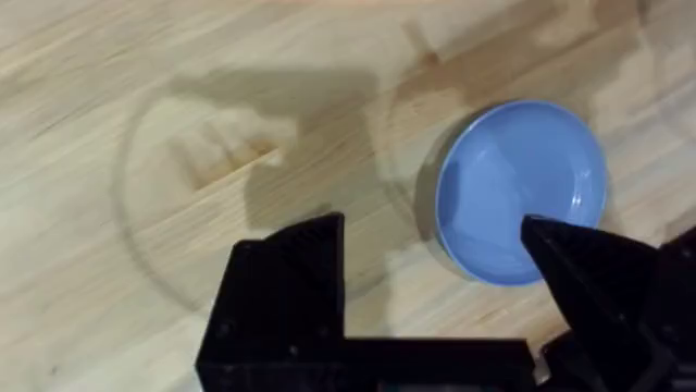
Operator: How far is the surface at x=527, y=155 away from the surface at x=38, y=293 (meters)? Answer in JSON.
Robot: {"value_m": 0.454}
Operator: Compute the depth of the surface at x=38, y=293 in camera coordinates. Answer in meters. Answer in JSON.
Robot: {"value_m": 0.326}
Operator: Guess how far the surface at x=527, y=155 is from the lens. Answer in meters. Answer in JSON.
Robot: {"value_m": 0.390}
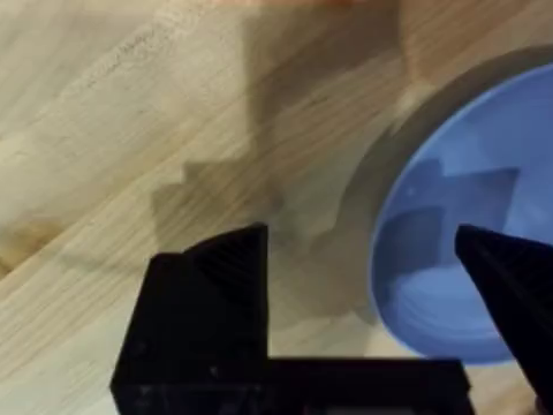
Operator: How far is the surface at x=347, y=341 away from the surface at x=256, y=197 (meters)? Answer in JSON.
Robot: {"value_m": 0.114}
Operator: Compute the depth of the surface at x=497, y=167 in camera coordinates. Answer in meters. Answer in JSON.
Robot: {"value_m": 0.213}
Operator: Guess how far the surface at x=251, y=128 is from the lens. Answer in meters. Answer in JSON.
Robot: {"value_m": 0.195}
